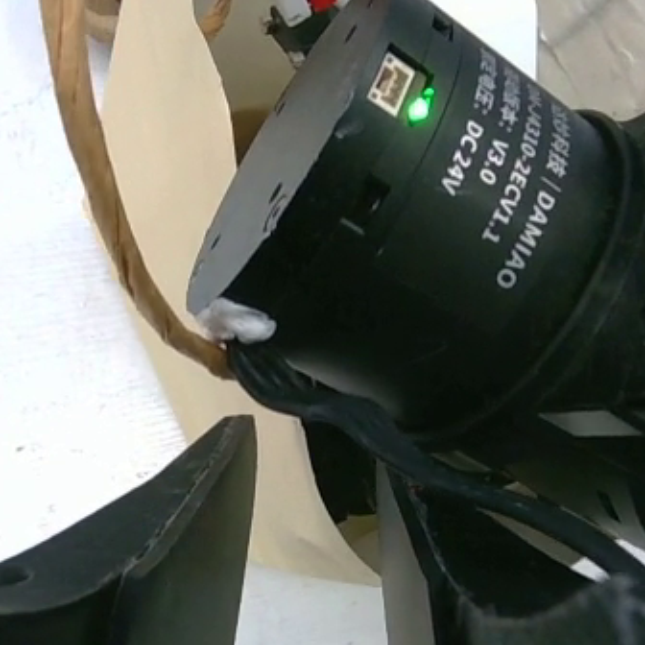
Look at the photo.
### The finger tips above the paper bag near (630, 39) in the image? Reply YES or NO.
NO

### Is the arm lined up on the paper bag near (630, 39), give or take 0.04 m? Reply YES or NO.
NO

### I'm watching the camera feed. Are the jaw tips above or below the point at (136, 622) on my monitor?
above

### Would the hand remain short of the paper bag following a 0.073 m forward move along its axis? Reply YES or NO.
YES

